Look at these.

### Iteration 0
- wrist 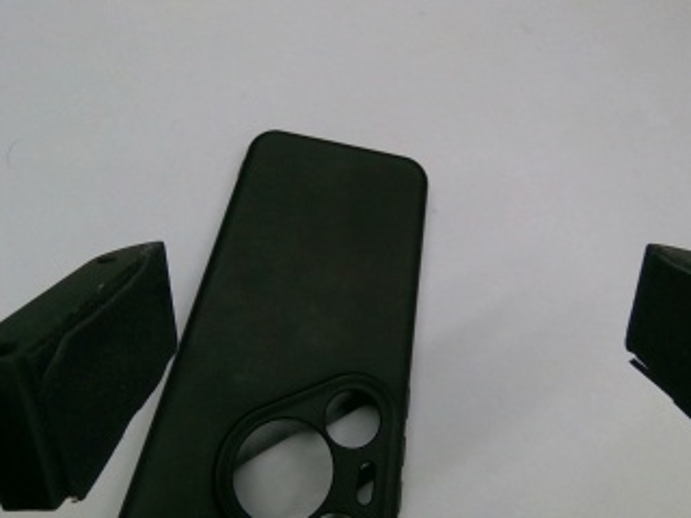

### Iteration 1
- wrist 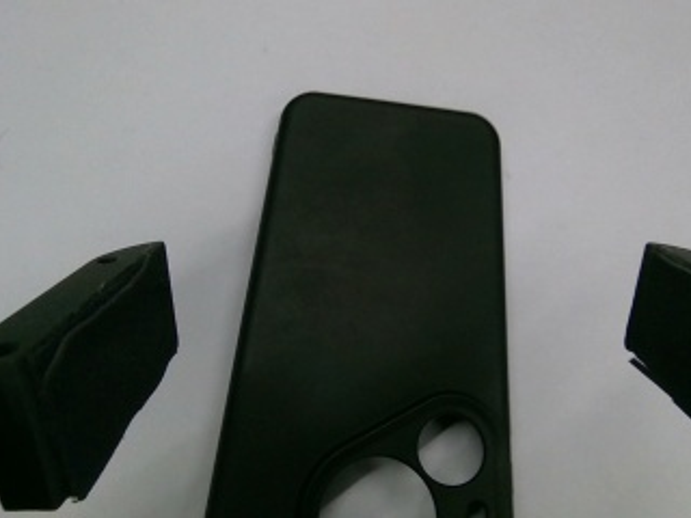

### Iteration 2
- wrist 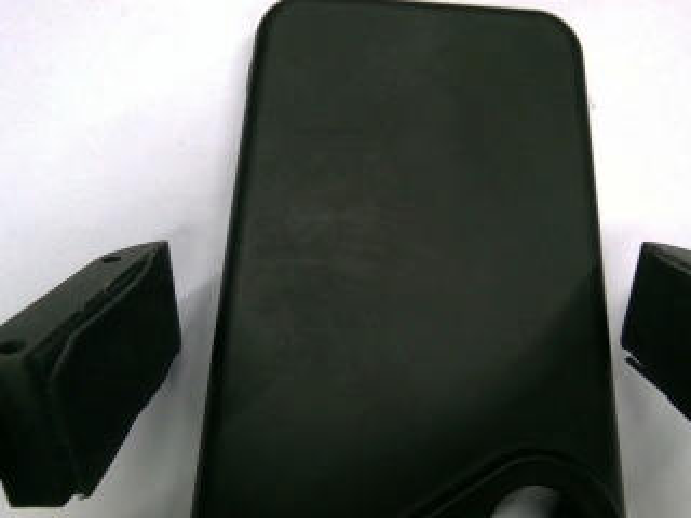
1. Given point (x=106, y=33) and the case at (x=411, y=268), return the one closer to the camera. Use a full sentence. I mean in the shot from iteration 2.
Weighing point (x=106, y=33) against the case at (x=411, y=268) for camera distance, the nearer is the case at (x=411, y=268).
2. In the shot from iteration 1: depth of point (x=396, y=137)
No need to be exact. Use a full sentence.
From where the picture was taken, point (x=396, y=137) is about 16cm away.
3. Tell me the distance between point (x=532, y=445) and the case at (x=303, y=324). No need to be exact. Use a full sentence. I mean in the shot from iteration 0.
Measured point to point, point (x=532, y=445) and the case at (x=303, y=324) are 9cm apart.
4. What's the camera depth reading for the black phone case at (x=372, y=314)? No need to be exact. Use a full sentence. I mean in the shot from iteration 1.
From where the picture was taken, the black phone case at (x=372, y=314) is about 14cm away.
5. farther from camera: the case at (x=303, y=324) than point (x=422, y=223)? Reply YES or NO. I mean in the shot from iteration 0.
NO
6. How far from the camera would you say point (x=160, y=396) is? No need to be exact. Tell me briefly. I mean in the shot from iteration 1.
The depth at point (x=160, y=396) is 14cm.
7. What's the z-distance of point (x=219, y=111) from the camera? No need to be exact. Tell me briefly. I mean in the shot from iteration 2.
Point (x=219, y=111) has a depth from the camera of 12cm.
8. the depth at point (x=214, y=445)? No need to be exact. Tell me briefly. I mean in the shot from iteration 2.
Point (x=214, y=445) lies at roughly 9cm from the camera.
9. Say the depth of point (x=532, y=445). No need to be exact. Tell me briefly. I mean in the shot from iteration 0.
The estimated depth of point (x=532, y=445) from the camera is 16cm.
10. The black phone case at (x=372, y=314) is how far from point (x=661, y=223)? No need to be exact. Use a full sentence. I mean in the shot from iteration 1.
The actual distance between point (x=661, y=223) and the black phone case at (x=372, y=314) is close to 12cm.
